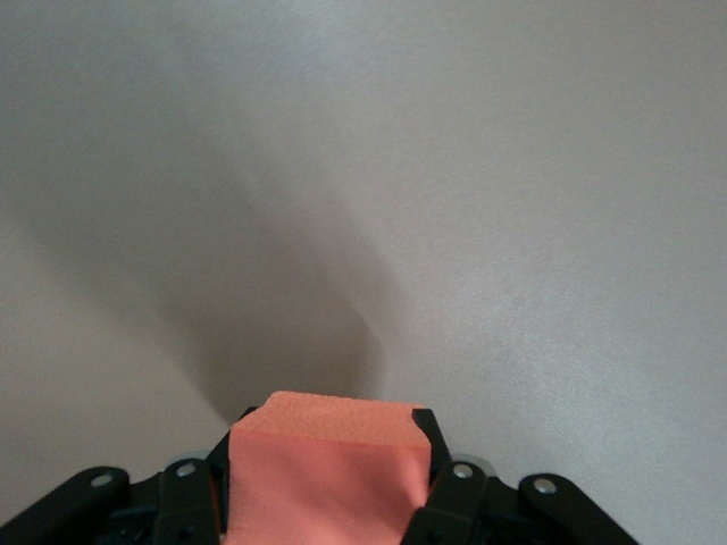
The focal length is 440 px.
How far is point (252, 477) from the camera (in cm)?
12.0
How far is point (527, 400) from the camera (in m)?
0.212
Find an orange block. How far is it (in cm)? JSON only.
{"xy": [329, 470], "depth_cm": 11.9}
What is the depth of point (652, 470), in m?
0.217
